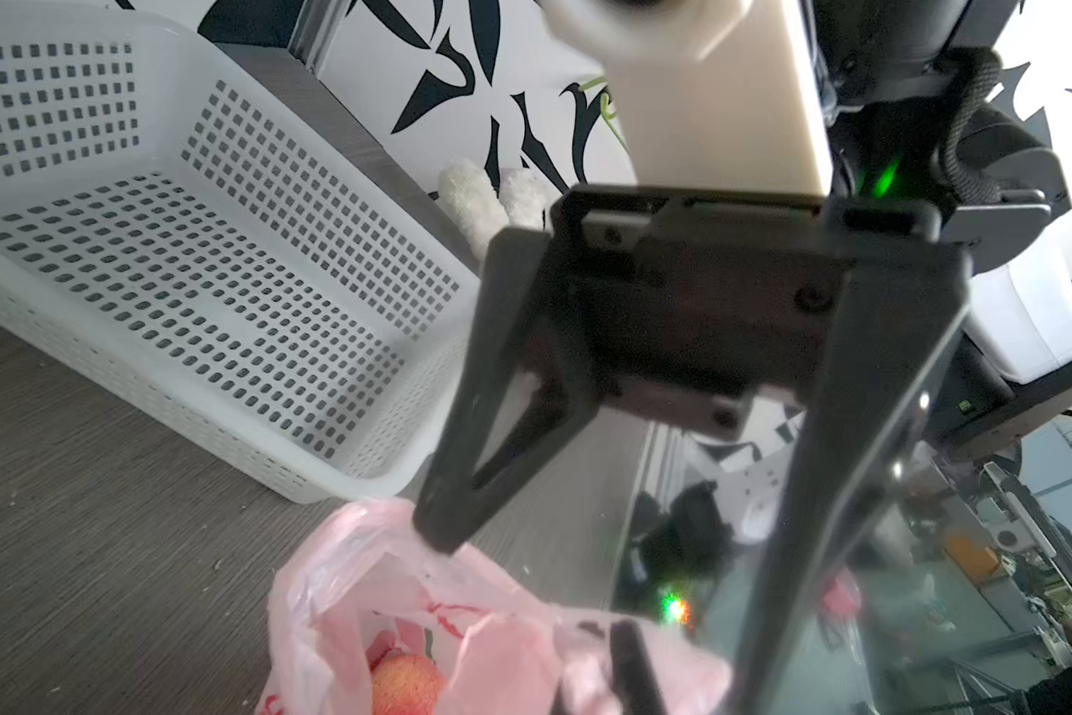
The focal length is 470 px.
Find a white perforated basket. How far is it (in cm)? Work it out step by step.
Position in the image: (135, 212)
Opposite edges: (81, 372), (256, 82)
Apparent size = √((256 − 81)² + (372 − 82)²) = 339 px
Physical size ≈ 26.3 cm
Depth = focal length × physical size ÷ apparent size = 470 × 26.3 ÷ 339 = 36.5 cm
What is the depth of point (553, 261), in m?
0.125
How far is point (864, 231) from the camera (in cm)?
10.5
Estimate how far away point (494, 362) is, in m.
0.110
